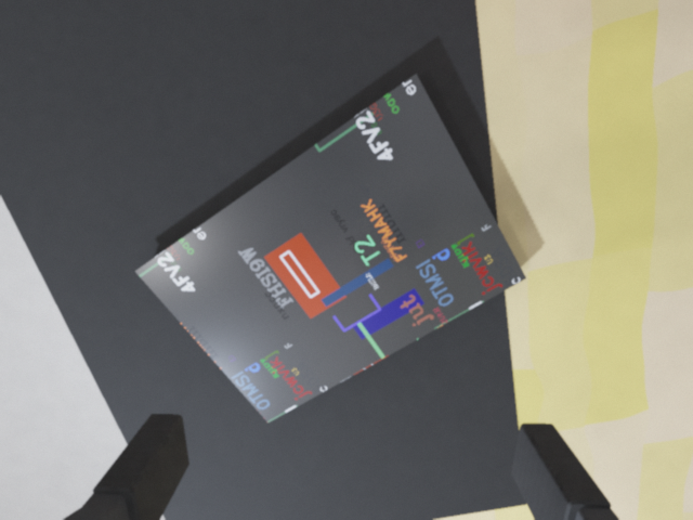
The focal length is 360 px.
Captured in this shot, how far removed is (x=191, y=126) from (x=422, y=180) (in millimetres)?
120

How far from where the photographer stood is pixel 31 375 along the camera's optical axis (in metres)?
1.251

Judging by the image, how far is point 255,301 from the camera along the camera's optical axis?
19.6 centimetres

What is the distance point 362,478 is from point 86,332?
20.3 cm

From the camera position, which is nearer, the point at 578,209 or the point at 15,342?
the point at 578,209

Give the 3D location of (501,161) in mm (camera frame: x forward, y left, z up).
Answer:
(186, -81, 51)

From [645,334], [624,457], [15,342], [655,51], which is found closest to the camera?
[655,51]

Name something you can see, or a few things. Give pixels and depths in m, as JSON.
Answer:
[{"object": "book", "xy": [338, 257], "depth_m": 0.188}]

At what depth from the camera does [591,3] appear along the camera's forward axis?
0.165 meters

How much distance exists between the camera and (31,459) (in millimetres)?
1363

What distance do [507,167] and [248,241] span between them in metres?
0.140

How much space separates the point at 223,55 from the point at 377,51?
7.4 centimetres

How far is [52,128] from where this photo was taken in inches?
7.15

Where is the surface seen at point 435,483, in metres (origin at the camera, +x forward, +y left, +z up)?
(0.250, -0.063, -0.157)

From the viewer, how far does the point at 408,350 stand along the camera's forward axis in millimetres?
219

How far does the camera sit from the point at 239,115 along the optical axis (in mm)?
179

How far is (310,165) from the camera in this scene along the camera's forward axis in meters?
0.174

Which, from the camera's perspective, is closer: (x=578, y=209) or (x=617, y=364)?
(x=578, y=209)
